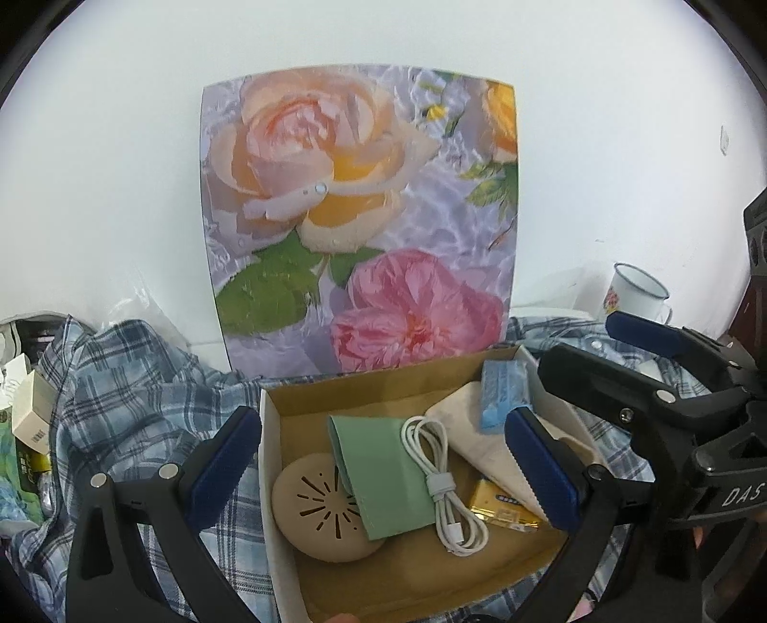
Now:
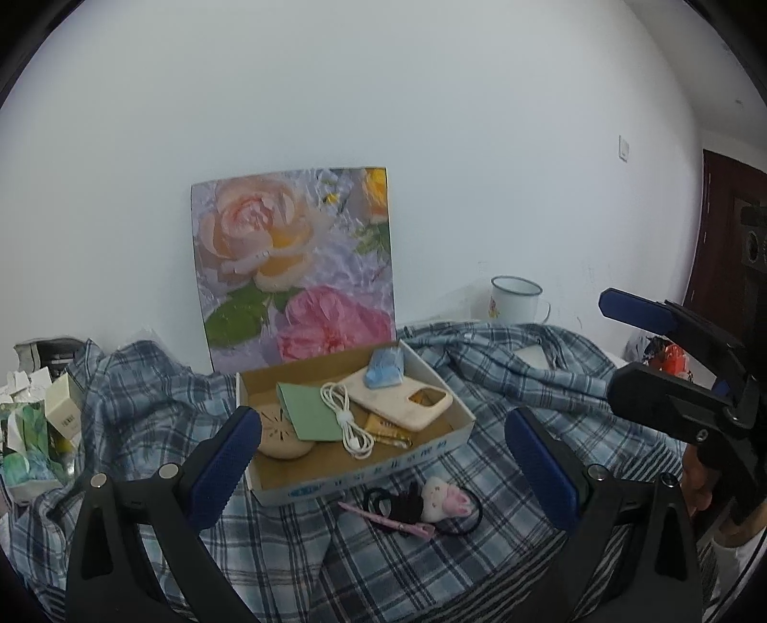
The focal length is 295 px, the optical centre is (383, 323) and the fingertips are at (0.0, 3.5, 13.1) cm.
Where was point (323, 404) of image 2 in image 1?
[405, 455]
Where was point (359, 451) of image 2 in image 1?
[462, 545]
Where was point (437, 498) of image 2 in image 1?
out of view
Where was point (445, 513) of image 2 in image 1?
out of view
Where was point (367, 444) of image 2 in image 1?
[477, 536]
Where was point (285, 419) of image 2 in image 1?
[343, 487]
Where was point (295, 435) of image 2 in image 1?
[359, 521]
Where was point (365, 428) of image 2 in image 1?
[471, 503]
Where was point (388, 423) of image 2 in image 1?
[509, 499]
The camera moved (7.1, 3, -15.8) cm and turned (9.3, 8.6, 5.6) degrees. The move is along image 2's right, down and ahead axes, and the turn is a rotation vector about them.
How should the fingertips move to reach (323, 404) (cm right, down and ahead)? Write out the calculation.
Match in image 1: (405, 455)
Lens distortion: small
Without the rotation = (405, 455) rotated by (-9.3, -8.6, -5.6) degrees = (377, 516)
Shift in y = 516 - 404 = 112 px
Pixels from centre = 516 - 323 = 193 px
Depth = (focal length · move down - pixels from centre · move ahead) / shift = (295 · 3 - 193 · (-15.8)) / 112 = (885 - (-3049.4)) / 112 = 3934.4 / 112 = 35.1 cm
Right of the camera ≈ -7.4 cm
Down from the camera ≈ 10.0 cm
From the fingertips = (right, down, depth) - fingertips = (-7.4, 10.0, 35.1) - (0.0, 3.5, 13.1) = (-7.4, 6.5, 22.0) cm
Would closing now pinch that exact spot? no
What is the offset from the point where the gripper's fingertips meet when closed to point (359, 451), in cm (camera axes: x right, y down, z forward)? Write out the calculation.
Match in image 1: (462, 545)
Lens distortion: too large to triangulate
Depth ≈ 28.3 cm
Right of the camera ≈ -2.4 cm
Down from the camera ≈ 13.1 cm
From the fingertips = (right, down, depth) - fingertips = (-2.4, 13.1, 28.3) - (0.0, 3.5, 13.1) = (-2.4, 9.6, 15.2) cm
Would closing now pinch that exact spot? no
